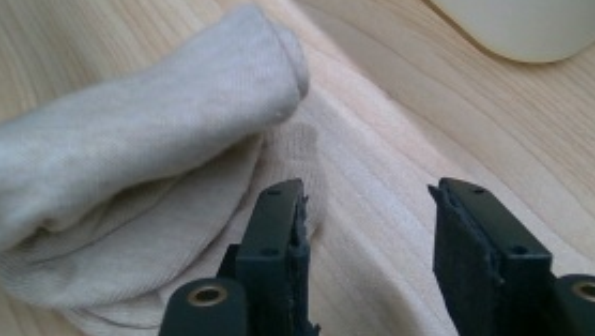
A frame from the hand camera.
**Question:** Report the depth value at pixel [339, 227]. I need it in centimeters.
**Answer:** It's about 13.2 centimeters away.

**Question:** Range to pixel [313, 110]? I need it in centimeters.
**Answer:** 15.2 centimeters.

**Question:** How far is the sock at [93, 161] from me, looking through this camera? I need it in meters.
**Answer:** The sock at [93, 161] sits about 0.102 meters away.

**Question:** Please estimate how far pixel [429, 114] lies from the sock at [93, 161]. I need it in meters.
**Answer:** 0.100 meters

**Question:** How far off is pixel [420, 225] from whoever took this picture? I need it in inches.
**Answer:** 5.1 inches or so.

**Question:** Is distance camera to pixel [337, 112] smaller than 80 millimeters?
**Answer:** no

